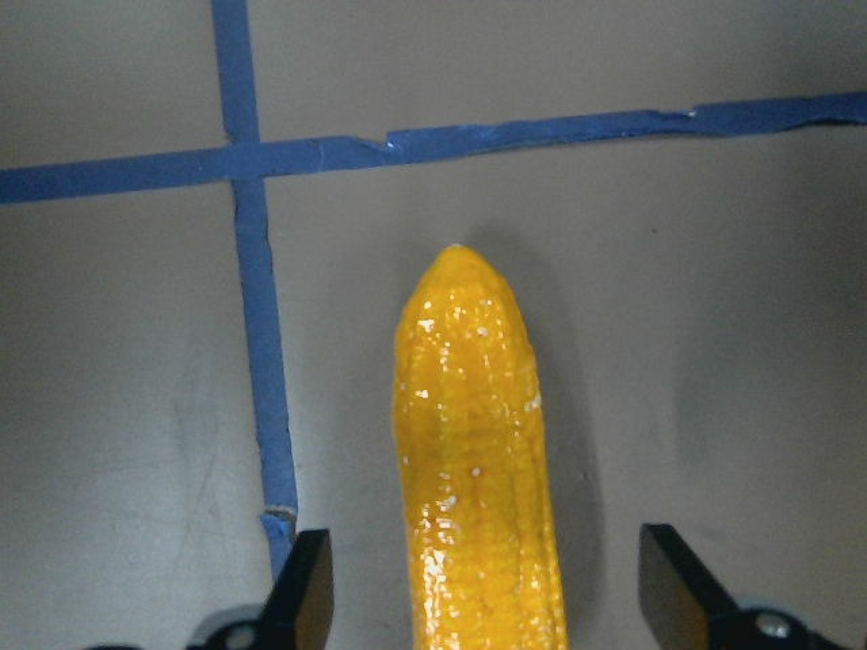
<question>Along the tool's up/down axis, how far is the corn at pixel <474, 447> from the gripper's pointing line, in inches?</question>
<answer>up by 1.1 inches</answer>
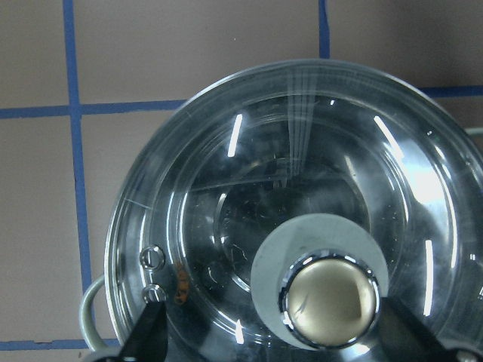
<question>Along the tool's up/down axis, how far is the knob at pixel <329, 302> from the gripper's pointing line, in inches?</question>
<answer>up by 0.4 inches</answer>
